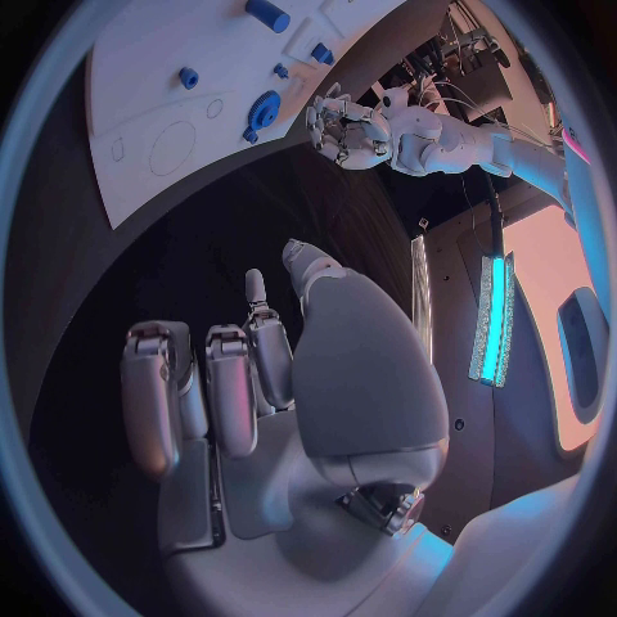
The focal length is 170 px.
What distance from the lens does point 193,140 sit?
0.560ft

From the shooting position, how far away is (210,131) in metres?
0.182

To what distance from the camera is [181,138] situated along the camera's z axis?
0.153m
